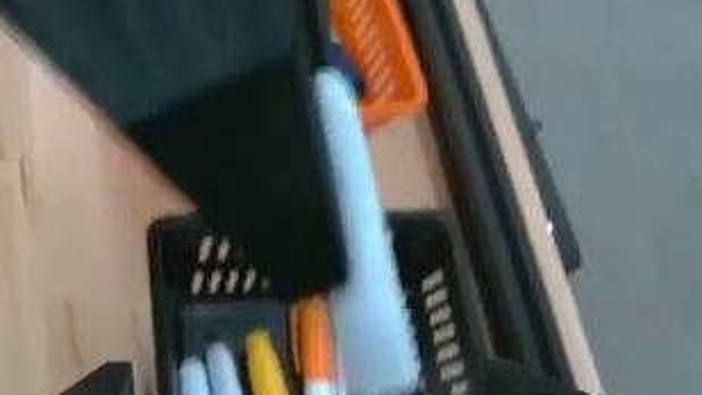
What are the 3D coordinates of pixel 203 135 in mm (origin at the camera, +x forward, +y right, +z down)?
(104, -21, -9)

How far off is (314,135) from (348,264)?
0.86 inches

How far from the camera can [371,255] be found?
0.117m

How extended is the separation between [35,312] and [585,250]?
1.301m

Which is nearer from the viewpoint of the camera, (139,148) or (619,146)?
(139,148)

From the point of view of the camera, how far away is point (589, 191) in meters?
1.513

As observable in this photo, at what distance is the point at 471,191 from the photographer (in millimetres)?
337

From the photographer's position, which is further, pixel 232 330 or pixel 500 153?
pixel 500 153

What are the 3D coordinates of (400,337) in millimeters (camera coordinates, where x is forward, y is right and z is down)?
(118, 8, 22)

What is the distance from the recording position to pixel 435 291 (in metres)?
0.282

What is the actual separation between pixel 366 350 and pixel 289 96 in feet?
0.136

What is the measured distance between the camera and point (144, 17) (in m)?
0.100

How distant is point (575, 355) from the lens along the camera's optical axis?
321 mm

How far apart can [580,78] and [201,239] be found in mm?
1509

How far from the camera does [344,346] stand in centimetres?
11.7

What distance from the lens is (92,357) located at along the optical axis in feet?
0.875

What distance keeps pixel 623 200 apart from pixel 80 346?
4.623ft

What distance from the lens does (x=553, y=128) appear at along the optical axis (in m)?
1.560

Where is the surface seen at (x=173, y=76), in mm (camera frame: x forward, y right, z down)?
(101, -25, -17)

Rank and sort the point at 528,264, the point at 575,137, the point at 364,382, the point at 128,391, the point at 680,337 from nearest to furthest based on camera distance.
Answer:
the point at 128,391 < the point at 364,382 < the point at 528,264 < the point at 680,337 < the point at 575,137

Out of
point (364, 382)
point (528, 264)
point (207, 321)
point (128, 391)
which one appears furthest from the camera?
point (528, 264)

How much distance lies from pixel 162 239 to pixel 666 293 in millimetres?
1387

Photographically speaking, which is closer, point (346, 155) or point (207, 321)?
point (346, 155)
